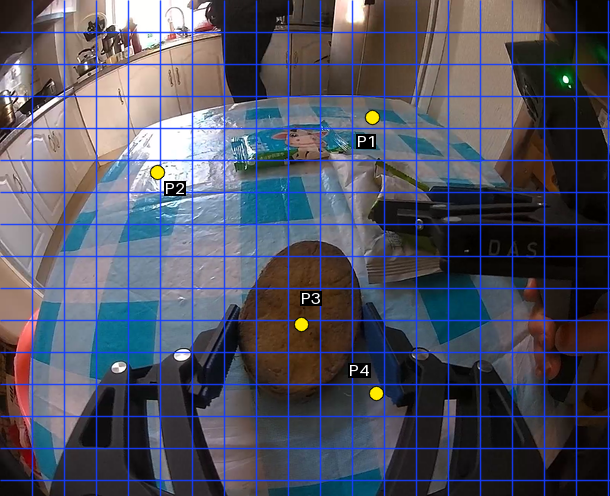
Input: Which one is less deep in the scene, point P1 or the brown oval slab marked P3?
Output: the brown oval slab marked P3
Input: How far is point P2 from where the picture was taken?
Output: 22.0 cm
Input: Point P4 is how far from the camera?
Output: 10.0 cm
